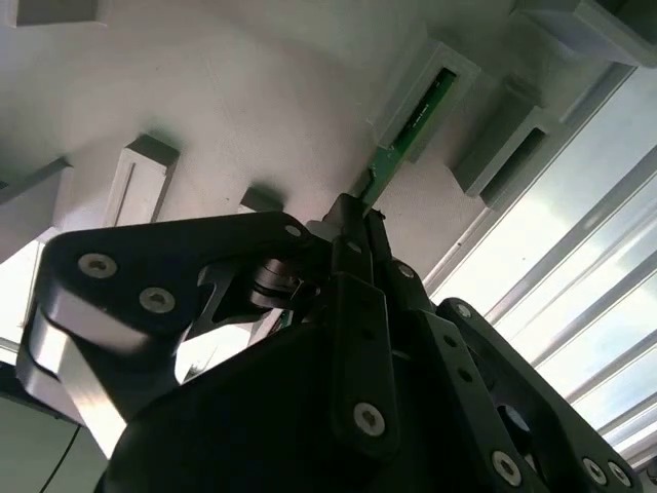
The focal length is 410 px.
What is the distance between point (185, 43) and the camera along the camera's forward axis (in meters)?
0.140

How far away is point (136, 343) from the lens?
69mm

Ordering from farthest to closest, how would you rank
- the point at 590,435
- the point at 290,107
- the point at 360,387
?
the point at 290,107 → the point at 590,435 → the point at 360,387

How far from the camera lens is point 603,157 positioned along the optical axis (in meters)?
0.162

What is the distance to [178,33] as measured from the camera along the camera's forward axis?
13.9cm

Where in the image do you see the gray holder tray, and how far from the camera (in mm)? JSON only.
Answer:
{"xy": [398, 95], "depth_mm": 136}

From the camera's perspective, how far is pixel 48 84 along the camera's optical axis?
15.0 cm

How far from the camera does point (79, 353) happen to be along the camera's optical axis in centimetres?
6.9

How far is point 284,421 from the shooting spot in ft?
0.218

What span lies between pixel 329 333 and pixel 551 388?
0.062 meters

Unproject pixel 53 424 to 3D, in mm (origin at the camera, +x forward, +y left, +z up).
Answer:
(1597, 1085, -720)

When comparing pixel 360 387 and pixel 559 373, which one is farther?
pixel 559 373

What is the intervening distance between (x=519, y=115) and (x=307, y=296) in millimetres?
90

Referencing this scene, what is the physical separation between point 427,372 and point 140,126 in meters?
0.138

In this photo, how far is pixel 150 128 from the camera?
0.157m

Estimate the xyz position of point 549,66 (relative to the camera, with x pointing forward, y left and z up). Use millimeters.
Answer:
(140, -77, 62)

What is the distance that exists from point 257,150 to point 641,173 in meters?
0.157

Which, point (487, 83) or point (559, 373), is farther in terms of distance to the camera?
point (559, 373)
